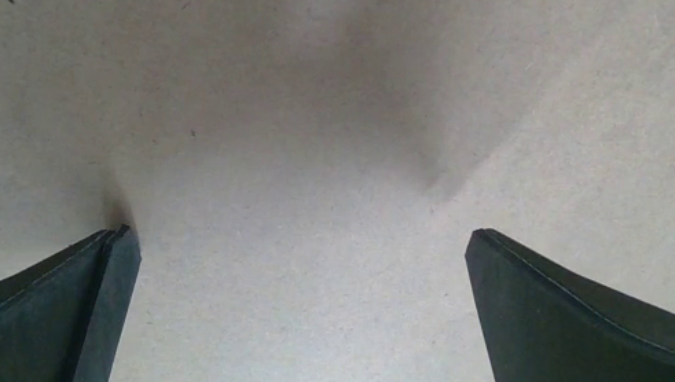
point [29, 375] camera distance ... 9.3 cm.
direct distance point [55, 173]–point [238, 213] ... 4.7 cm.
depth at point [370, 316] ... 19.5 cm.
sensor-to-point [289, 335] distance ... 19.1 cm.
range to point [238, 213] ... 16.0 cm.
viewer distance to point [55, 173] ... 14.0 cm.
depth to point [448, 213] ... 17.8 cm.
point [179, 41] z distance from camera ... 13.0 cm.
